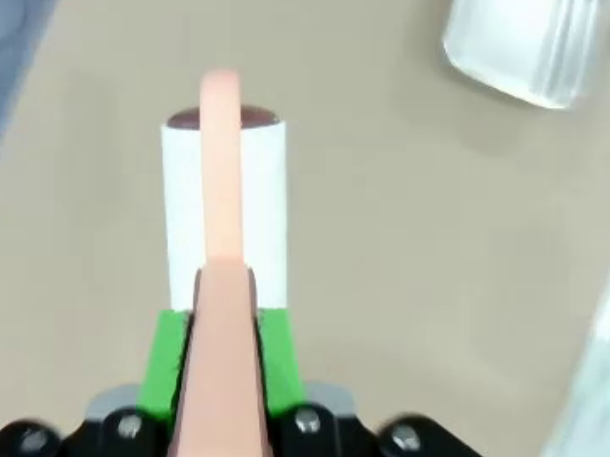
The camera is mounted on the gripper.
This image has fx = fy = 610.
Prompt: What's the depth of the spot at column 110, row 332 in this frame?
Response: Approximately 531 mm.

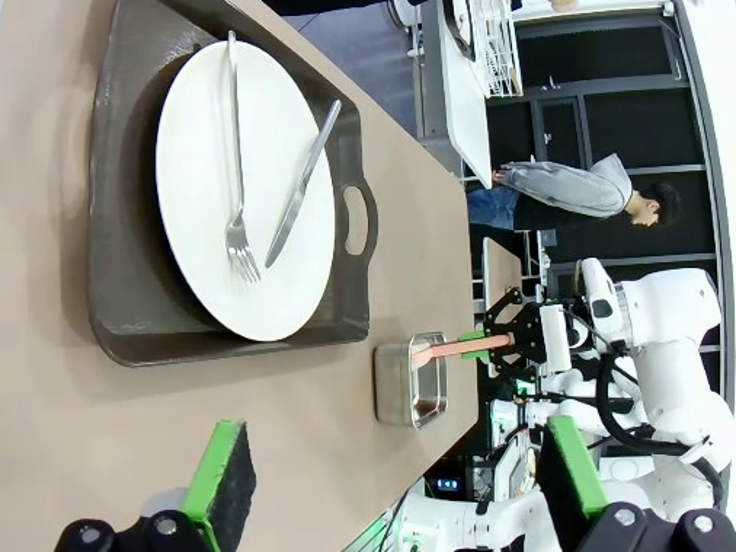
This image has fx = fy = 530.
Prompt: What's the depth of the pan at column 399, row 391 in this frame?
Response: Approximately 659 mm.

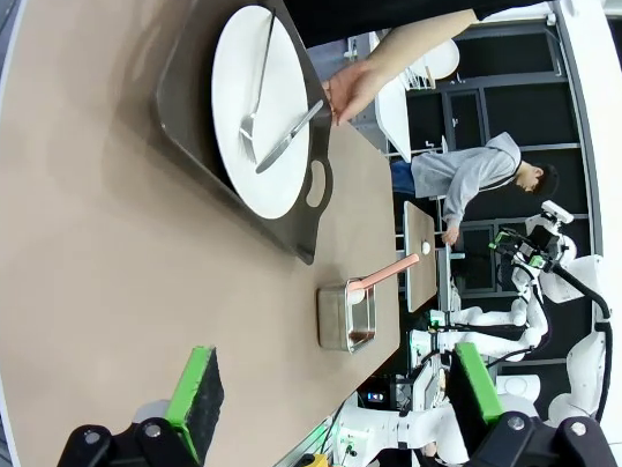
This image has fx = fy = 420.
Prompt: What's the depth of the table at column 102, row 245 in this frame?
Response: Approximately 306 mm.

